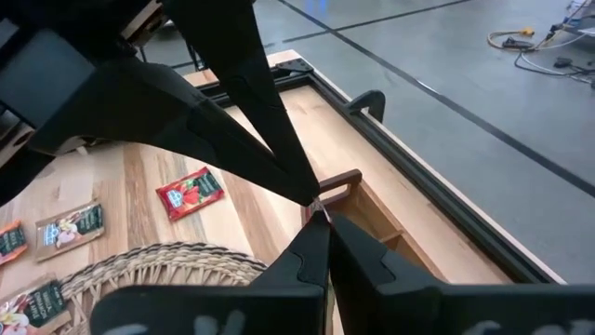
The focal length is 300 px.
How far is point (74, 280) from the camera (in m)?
0.32
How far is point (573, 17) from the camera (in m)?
2.71
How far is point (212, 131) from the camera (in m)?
0.09
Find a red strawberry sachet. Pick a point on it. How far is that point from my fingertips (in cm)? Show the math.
Where the fingertips would meet: pixel (328, 220), depth ≈ 10.9 cm
Red strawberry sachet: pixel (184, 195), depth ≈ 40.0 cm
Ahead = object depth - fingertip depth = 40.0 - 10.9 = 29.1 cm
Right of the fingertips ≈ -16.2 cm
Down from the fingertips ≈ 1.7 cm
Straight-line distance = √(ahead² + right² + down²) = √(29.1² + (-16.2)² + 1.7²) = 33.3 cm
